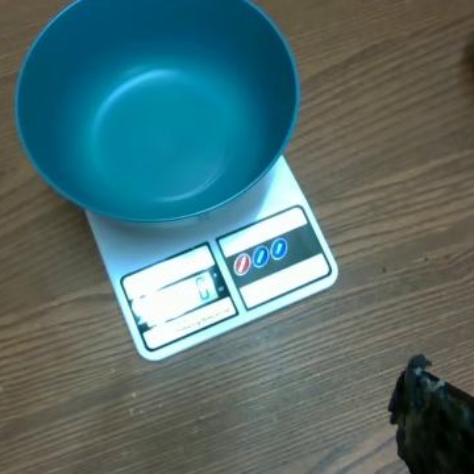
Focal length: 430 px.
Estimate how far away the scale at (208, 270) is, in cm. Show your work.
True size ≈ 15.0 cm
Edge pixels: (115, 289), (311, 211)
Apparent size = √((311 − 115)² + (289 − 211)²) = 211 px
Depth = focal length × true size ÷ apparent size = 430 × 15.0 ÷ 211 = 30.6 cm
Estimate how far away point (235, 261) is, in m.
0.302
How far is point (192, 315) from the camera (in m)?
0.294
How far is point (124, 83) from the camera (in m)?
0.314
